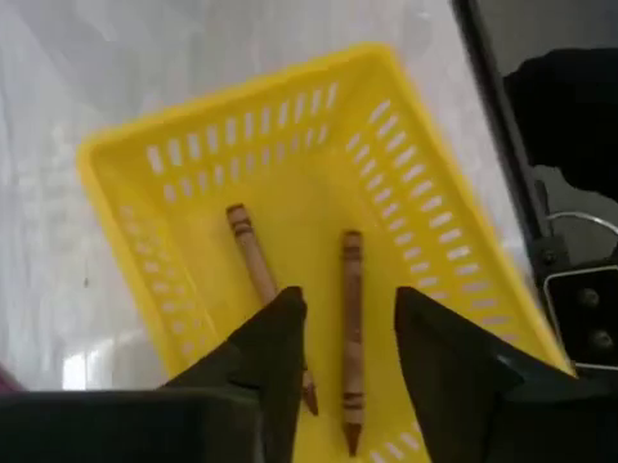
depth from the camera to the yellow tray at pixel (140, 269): 4.8 inches
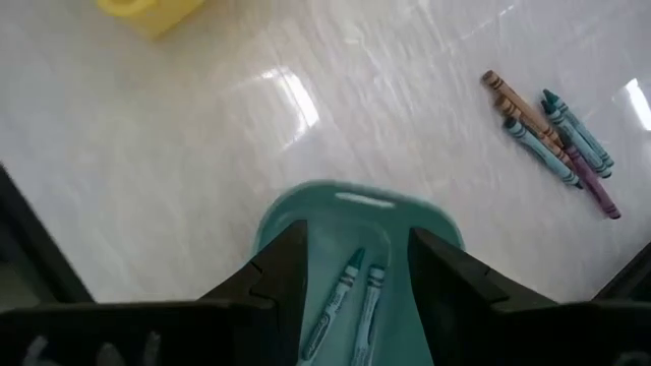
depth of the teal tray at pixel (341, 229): 8.2 inches
